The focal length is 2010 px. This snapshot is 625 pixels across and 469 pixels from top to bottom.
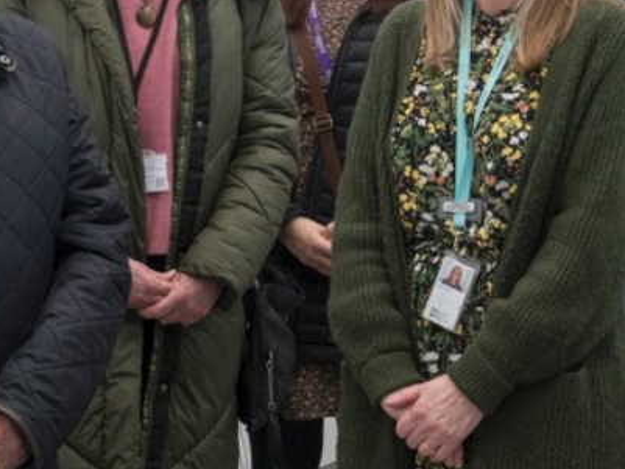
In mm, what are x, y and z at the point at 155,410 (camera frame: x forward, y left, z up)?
(2852, 222, -249)

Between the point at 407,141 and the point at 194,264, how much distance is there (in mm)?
533

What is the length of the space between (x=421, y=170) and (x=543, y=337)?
26cm

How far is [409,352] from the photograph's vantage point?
240 cm

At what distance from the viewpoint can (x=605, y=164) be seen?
232 centimetres

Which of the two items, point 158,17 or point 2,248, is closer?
point 2,248

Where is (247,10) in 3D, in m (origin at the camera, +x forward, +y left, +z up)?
(2.97, 0.10, 0.33)

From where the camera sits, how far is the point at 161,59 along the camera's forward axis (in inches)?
113

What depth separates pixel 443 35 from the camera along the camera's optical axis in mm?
2422

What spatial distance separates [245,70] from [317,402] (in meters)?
0.57

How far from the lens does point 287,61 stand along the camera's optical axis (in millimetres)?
3021

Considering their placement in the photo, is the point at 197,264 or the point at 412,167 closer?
the point at 412,167

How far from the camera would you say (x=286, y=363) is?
10.1 ft

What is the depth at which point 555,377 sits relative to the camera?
2327 mm

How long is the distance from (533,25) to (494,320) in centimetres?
35

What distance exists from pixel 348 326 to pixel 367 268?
73 millimetres

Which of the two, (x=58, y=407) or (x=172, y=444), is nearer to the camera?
(x=58, y=407)

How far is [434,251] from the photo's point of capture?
241 centimetres

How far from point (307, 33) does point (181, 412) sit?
0.70 m

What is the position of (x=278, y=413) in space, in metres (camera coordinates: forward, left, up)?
(3.12, 0.05, -0.28)

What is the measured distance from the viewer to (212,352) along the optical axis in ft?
9.53
